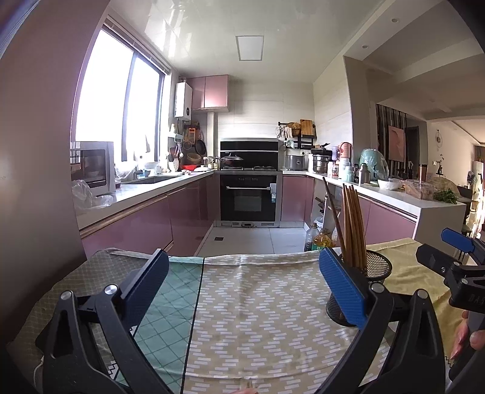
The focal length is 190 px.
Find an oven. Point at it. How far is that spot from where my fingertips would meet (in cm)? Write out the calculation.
Where the fingertips would meet: pixel (243, 245), depth ~ 13.1 cm
Oven: pixel (250, 195), depth ~ 248.4 cm
Forward = object depth - fingertip depth = 248.4 - 13.1 = 235.3 cm
Right of the fingertips ~ 8.7 cm
Down from the fingertips ~ -5.5 cm
Straight-line distance = sqrt(forward**2 + right**2 + down**2) = sqrt(235.3**2 + 8.7**2 + (-5.5)**2) = 235.5 cm
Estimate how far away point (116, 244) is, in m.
0.58
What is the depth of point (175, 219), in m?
1.24
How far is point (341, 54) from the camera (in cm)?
145.0
